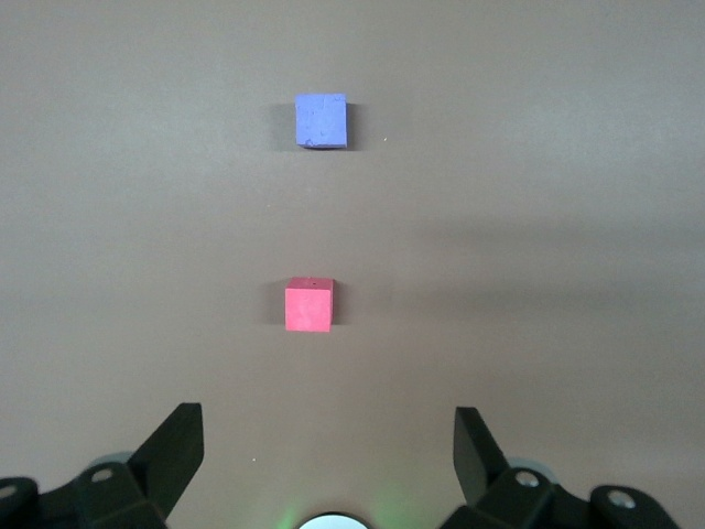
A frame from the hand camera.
Shift needed to aim at the purple-blue block, excluding any forward motion?
[1] right: 0.031 m / down: 0.215 m
[2] left: 0.031 m / down: 0.215 m
[3] right: 0.031 m / up: 0.215 m
[4] left: 0.031 m / up: 0.215 m
=> [4]
side-to-side offset of the pinkish-red cube from fingertips
[1] right: 0.050 m
[2] left: 0.050 m
=> [2]
The purple-blue block: how far in front of the fingers, along the direction the hand points?
[1] 1.495 m
[2] 0.744 m
[3] 0.371 m
[4] 0.185 m
=> [3]
